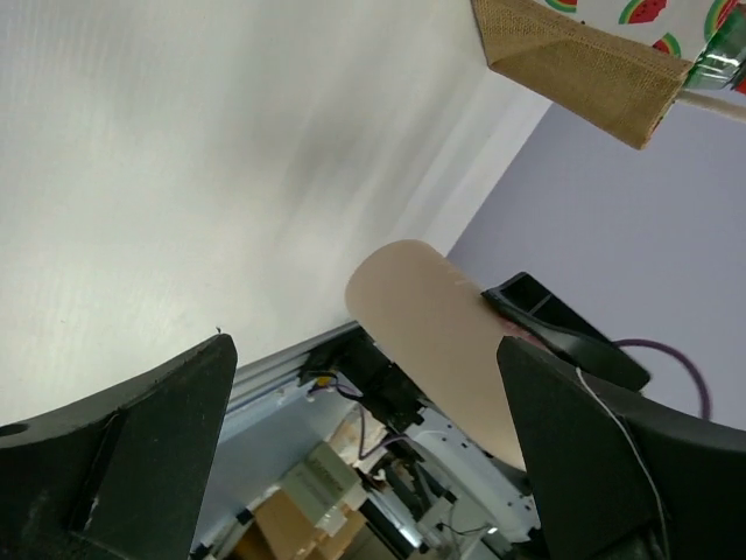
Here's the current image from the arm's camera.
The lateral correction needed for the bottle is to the right.
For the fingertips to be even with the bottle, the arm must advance 23.7 cm.
